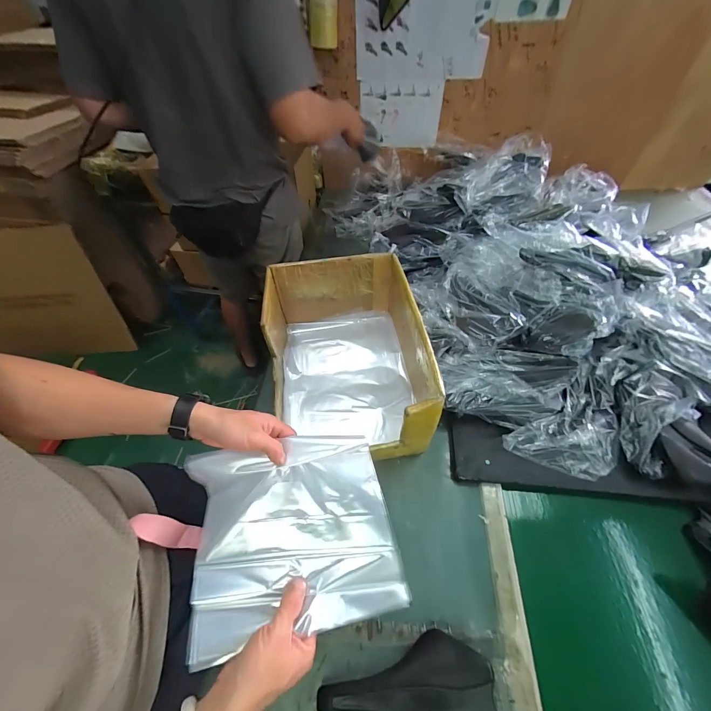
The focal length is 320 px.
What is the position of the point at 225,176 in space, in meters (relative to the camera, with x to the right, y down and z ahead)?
(-0.336, -0.462, 0.815)

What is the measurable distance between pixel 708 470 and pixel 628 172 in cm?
121.8

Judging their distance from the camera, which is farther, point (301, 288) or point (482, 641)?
point (301, 288)

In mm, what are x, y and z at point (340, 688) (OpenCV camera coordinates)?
(-20, 455, 433)

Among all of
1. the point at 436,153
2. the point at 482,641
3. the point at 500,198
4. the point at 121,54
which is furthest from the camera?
the point at 436,153

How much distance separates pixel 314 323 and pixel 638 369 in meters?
0.742

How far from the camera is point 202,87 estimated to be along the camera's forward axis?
0.660m

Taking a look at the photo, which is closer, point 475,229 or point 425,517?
point 425,517

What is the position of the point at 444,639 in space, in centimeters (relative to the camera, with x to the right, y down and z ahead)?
(12.9, 41.1, 45.8)

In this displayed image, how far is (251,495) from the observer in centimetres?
43.1

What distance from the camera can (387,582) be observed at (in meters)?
0.387

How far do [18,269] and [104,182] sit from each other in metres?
0.598

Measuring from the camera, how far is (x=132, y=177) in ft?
4.391

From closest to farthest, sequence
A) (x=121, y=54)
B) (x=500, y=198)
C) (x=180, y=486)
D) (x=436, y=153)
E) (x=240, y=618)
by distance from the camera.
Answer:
(x=240, y=618) → (x=180, y=486) → (x=121, y=54) → (x=500, y=198) → (x=436, y=153)

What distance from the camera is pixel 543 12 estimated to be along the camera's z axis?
0.921m

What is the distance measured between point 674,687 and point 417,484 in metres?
0.424

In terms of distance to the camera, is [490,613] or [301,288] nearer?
[490,613]

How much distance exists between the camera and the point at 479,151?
3.596ft

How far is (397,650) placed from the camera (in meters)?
0.477

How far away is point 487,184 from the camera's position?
34.02 inches

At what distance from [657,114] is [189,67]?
1.438 metres

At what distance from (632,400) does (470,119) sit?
107.9 cm

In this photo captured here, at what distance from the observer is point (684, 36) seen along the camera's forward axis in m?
0.898
